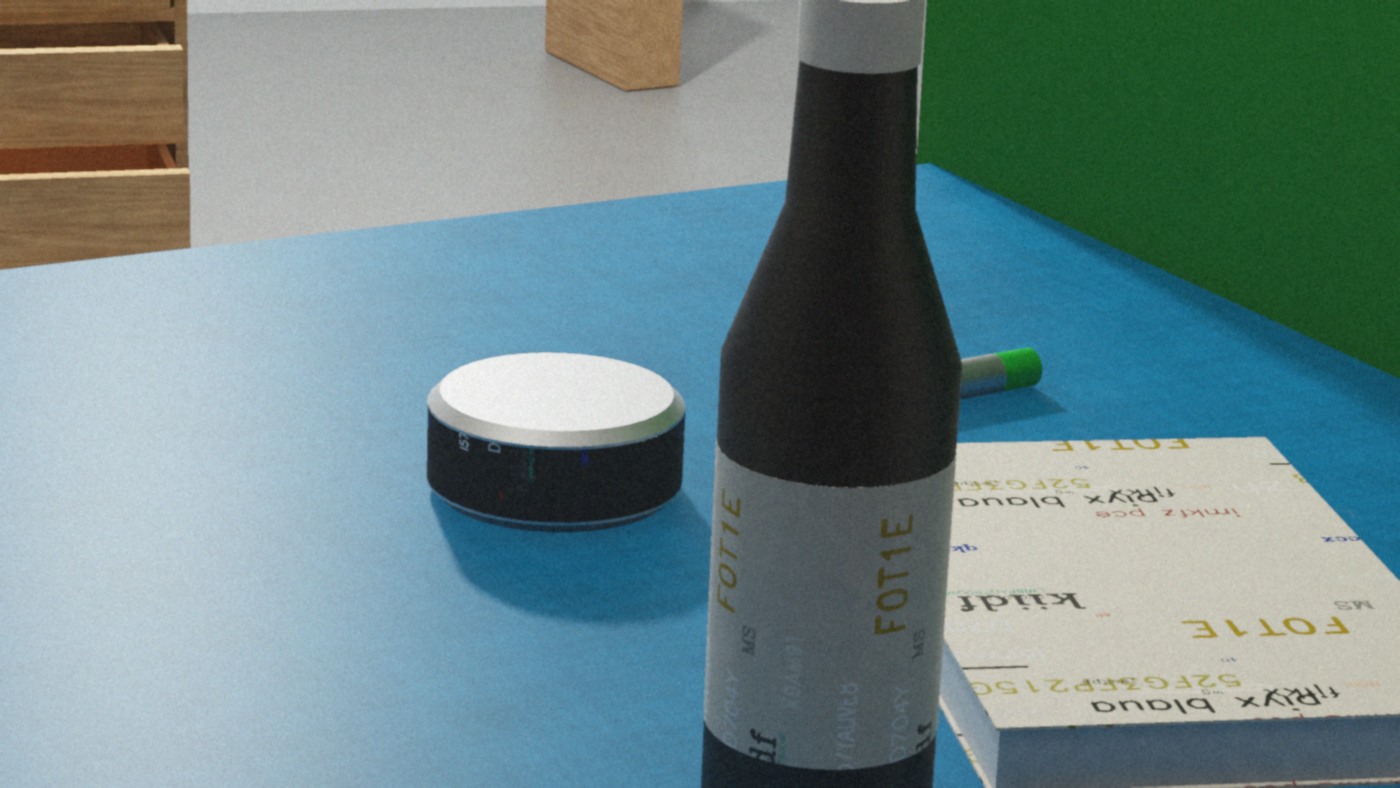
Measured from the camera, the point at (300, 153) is 387.6cm away.
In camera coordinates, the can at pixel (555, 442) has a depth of 108.3cm.
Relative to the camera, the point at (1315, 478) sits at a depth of 117.3cm.
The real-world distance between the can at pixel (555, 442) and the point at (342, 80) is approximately 316.9cm.
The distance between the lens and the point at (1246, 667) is 96.3cm.
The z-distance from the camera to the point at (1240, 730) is 93.3cm.
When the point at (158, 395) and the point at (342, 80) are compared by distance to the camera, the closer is the point at (158, 395).
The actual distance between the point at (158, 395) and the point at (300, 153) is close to 269.8cm.
